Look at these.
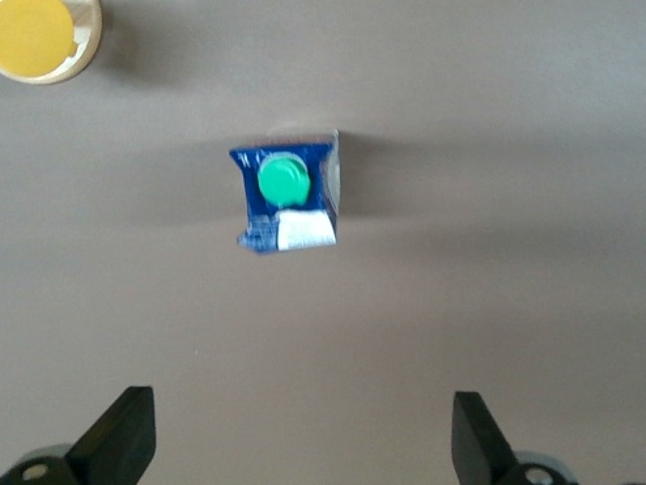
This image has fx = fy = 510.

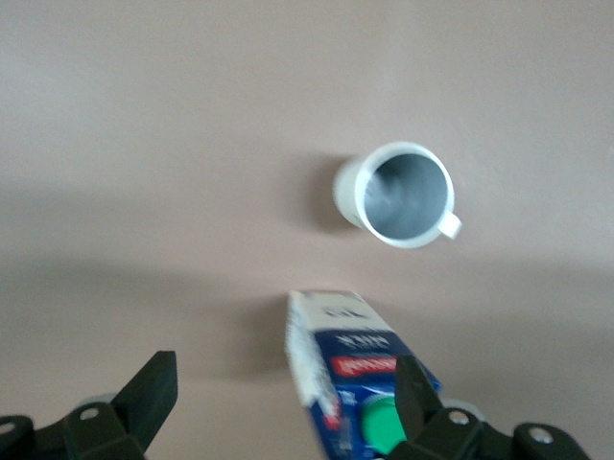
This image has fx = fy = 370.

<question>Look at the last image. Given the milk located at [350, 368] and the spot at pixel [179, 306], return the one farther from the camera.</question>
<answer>The spot at pixel [179, 306].</answer>
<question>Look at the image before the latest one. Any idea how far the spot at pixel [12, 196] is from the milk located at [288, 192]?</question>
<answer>384 mm.</answer>
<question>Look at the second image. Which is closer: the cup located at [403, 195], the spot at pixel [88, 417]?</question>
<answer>The spot at pixel [88, 417].</answer>
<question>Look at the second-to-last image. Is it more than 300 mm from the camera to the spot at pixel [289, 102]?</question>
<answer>Yes.</answer>
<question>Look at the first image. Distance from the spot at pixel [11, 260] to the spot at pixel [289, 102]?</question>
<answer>359 mm.</answer>
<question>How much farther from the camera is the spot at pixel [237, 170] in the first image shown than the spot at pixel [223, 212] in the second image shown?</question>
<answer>167 mm.</answer>
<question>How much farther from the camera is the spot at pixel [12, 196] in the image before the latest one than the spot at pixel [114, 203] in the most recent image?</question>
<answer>200 mm.</answer>
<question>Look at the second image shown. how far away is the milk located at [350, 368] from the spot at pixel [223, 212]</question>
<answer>207 mm.</answer>
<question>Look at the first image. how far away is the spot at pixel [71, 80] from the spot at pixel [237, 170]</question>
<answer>193 mm.</answer>
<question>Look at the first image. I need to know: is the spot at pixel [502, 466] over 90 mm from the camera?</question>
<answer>Yes.</answer>
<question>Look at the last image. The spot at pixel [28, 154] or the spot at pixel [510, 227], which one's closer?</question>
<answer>The spot at pixel [28, 154].</answer>
